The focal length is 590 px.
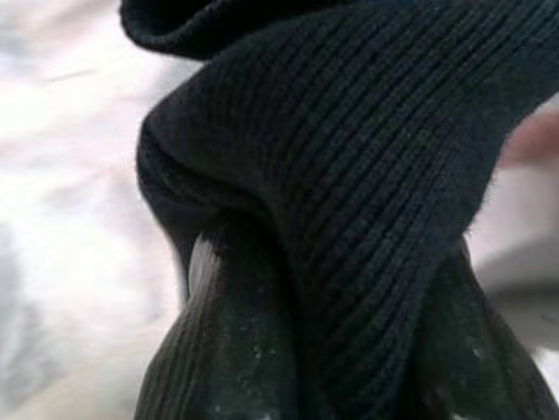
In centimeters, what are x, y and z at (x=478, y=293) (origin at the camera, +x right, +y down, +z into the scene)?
(2.2, 0.9, 6.4)

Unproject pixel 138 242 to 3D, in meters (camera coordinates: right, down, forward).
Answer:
(-0.206, 0.047, 0.857)

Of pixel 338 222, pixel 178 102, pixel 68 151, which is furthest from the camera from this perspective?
pixel 68 151

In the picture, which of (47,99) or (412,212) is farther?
(47,99)

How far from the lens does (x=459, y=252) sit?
0.219 ft

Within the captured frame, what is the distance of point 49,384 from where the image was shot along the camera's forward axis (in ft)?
2.49

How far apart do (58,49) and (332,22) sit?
998 mm

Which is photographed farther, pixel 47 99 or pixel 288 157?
pixel 47 99

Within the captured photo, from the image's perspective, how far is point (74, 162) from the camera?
886 millimetres

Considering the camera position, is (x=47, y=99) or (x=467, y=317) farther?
(x=47, y=99)

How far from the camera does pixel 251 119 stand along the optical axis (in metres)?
0.07

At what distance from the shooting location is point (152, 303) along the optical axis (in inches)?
32.52

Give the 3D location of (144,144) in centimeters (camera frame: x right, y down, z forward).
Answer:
(-2.2, -1.1, 9.4)

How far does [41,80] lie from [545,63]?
97.7 cm

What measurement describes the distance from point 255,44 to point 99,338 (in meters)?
0.79

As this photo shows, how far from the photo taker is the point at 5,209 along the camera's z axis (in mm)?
842

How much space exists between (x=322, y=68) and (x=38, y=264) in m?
0.84

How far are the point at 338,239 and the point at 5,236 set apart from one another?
0.86 meters

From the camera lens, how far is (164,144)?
88mm

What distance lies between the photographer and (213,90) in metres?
0.07

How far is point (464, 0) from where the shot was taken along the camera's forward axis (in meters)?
0.06

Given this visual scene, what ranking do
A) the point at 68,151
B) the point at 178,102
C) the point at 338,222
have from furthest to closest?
the point at 68,151 > the point at 178,102 > the point at 338,222

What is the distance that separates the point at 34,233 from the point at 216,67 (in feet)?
2.75
